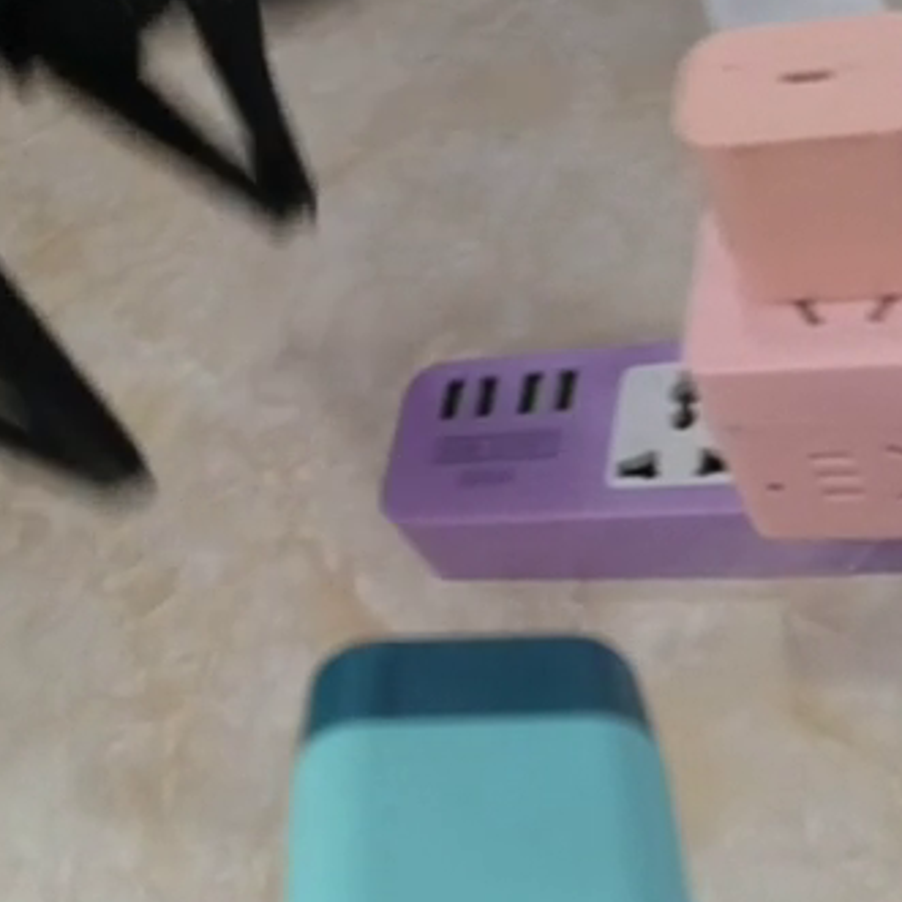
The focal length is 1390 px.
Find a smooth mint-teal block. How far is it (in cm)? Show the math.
Location: (489, 867)
Endpoints: (292, 831), (674, 831)
Span in pixels = 674 - 292 = 382 px
Physical span ≈ 2.5 cm
Distance from the camera = focal length · physical span / span in pixels = 1390 · 2.5 / 382 = 9.1 cm
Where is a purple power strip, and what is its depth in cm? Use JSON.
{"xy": [500, 464], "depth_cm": 33.2}
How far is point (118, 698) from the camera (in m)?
0.379
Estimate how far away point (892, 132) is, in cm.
20.4
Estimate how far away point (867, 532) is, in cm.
27.4
